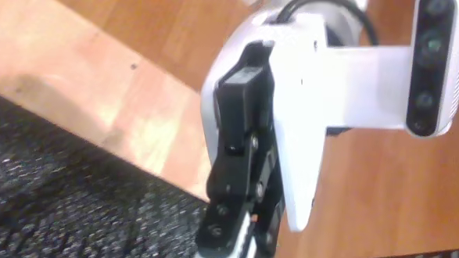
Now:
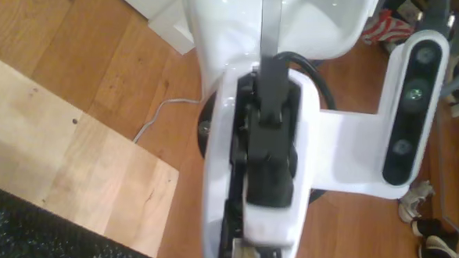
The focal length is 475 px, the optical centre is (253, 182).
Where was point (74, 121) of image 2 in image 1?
[133, 66]
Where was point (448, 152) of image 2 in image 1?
out of view
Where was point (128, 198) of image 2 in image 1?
[183, 143]
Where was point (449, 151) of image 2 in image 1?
out of view
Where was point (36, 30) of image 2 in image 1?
out of view
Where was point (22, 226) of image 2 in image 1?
[80, 162]
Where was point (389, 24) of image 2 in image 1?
out of view
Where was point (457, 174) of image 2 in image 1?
out of view
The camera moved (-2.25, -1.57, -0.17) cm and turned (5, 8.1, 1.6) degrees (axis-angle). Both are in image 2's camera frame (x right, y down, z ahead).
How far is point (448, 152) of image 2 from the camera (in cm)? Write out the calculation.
Match in image 1: out of view, so can't triangulate
Depth ≈ 421.2 cm
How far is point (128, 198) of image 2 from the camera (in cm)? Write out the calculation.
Match in image 1: (183, 143)
Lens distortion: small
With the camera's turn undone = (183, 143) rotated by (-5, -8.1, -1.6) degrees = (112, 187)
Shift in x = 112 - 128 = -16 px
Pixels from centre = 112 - 253 = -141 px
Depth = (focal length × move right - pixels from centre × move ahead) / shift = (475 × (-2.25) - (-141) × (-0.17)) / (-16) = (-1068.75 - 23.97) / (-16) = -1092.72 / (-16) = 68.3 cm
